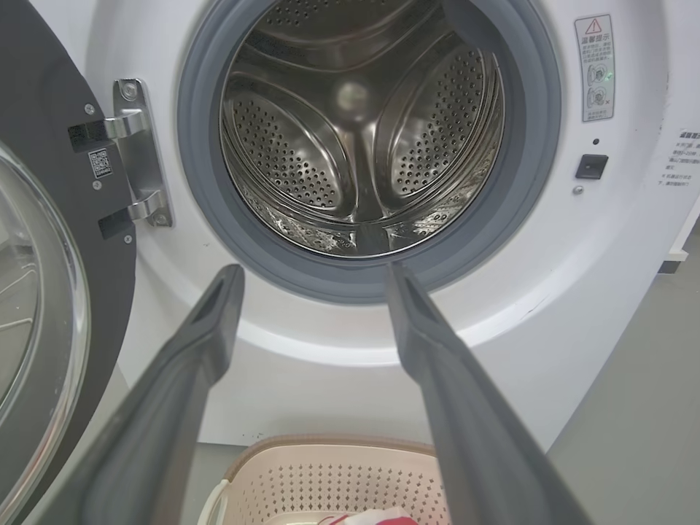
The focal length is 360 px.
> Which one's further back, the grey porthole seal at 368,280 or pixel 65,391?
the grey porthole seal at 368,280
> How far away does pixel 628,126 sit from the point where this was shot? No need to be exact.
around 12 in
> Say how far pixel 65,391 is from the grey porthole seal at 368,280. No need to be exact.
around 12 in
> Check: pixel 634,107 nearer than 20 in to camera? (Y/N)
Y
> What depth does the camera see pixel 566,214 at? No need to be exact.
around 14 in
> Compute the depth difference, pixel 323,431 minus pixel 558,258. No need to be exact.
around 6 in
